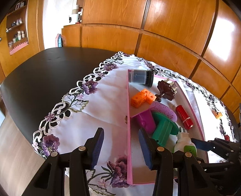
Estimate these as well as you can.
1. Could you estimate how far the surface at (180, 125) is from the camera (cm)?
Depth: 20.6 cm.
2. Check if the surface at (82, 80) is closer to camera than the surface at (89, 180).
no
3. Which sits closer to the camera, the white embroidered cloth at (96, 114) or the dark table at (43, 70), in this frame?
Should be the white embroidered cloth.
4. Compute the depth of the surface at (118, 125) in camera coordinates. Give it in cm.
Somewhere near 19.0 cm.
